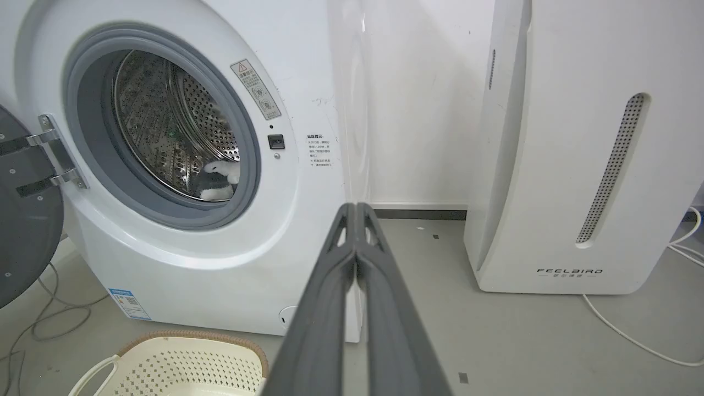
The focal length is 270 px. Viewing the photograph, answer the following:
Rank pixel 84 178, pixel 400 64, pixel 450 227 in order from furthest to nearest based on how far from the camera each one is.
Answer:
pixel 450 227 → pixel 400 64 → pixel 84 178

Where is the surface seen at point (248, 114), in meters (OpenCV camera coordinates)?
(-0.148, -0.120, 0.389)

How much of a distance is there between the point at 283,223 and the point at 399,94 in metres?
0.557

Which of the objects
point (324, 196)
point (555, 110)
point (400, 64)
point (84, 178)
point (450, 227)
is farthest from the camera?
point (450, 227)

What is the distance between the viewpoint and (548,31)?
0.397m

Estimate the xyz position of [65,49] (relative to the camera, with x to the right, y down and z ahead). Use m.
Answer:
(-0.421, -0.218, 0.373)

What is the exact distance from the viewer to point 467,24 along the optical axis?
2.284 ft

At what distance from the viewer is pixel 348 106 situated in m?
0.404

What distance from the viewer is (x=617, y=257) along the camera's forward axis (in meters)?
0.579

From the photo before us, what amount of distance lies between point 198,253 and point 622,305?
3.253ft

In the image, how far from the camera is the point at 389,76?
78.9 cm

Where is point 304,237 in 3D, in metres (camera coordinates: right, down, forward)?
(-0.077, 0.069, 0.456)

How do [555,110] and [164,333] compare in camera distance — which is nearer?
[555,110]

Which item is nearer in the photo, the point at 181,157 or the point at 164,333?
the point at 164,333

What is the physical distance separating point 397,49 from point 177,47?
580 millimetres

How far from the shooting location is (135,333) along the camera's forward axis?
680 mm

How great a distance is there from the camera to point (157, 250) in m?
0.550

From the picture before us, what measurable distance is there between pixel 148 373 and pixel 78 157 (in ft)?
1.410

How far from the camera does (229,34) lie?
0.332m

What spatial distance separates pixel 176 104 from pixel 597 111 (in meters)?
0.842

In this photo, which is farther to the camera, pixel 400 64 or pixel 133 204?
pixel 400 64

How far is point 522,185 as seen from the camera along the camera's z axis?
0.520m

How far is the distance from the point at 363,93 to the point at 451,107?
0.300m
